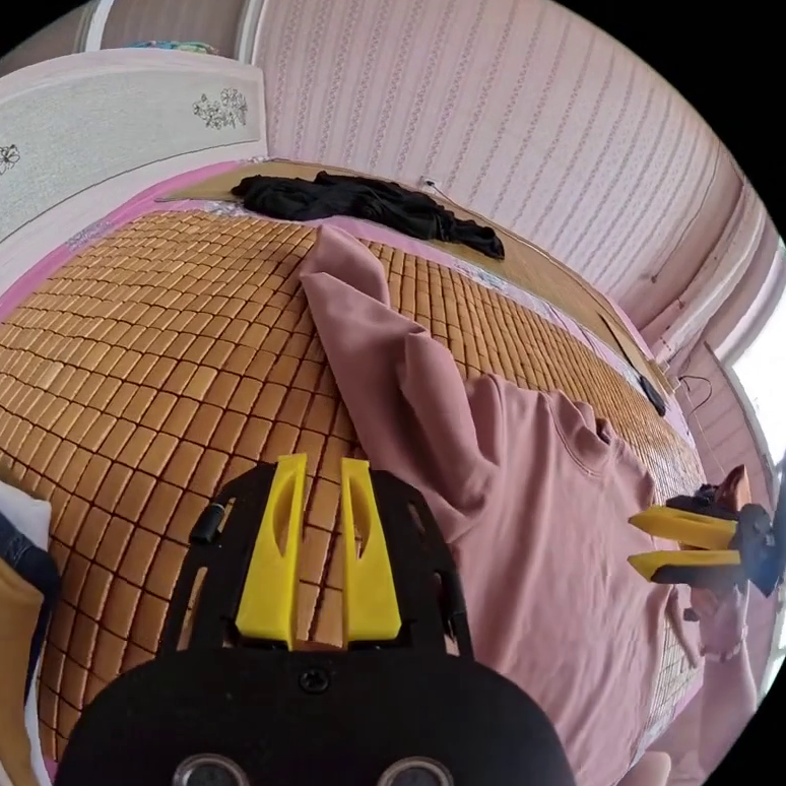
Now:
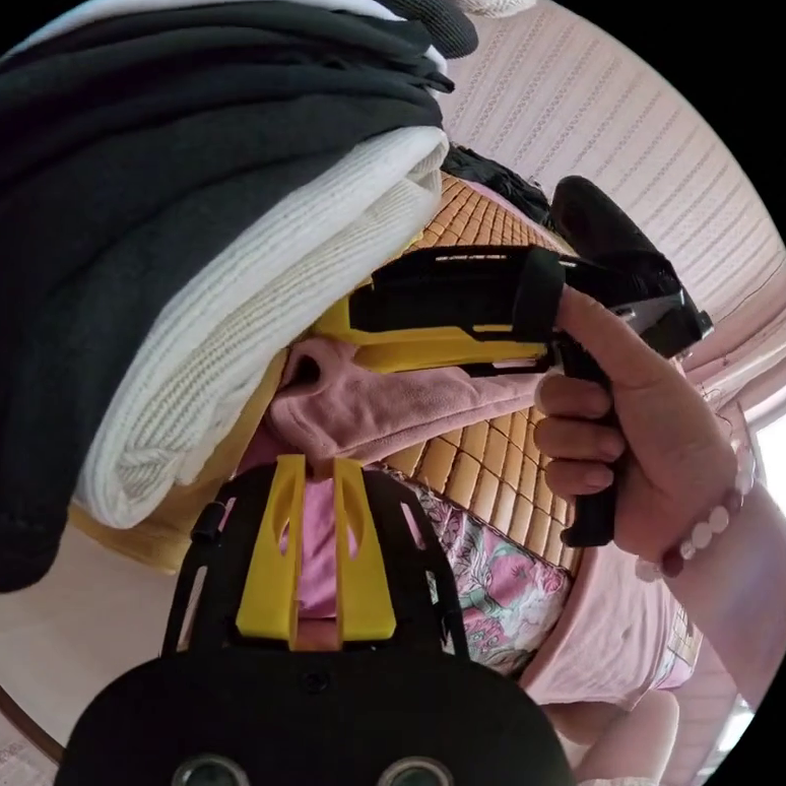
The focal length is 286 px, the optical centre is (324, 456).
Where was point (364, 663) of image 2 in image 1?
on the gripper
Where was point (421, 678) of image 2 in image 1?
on the gripper
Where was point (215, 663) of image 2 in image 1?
on the gripper
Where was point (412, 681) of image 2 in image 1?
on the gripper
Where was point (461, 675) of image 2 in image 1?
on the gripper
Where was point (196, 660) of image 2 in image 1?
on the gripper
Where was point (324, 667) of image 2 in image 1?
on the gripper
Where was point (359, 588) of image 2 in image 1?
moved
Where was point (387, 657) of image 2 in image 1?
on the gripper
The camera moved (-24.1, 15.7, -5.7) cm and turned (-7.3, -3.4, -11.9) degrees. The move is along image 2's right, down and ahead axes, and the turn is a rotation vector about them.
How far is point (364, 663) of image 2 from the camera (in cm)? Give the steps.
Match in image 1: it moves with the camera, so can't triangulate
Depth by eye ≈ 4.9 cm
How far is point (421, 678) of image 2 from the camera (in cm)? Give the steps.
Match in image 1: it moves with the camera, so can't triangulate
Depth by eye ≈ 4.5 cm
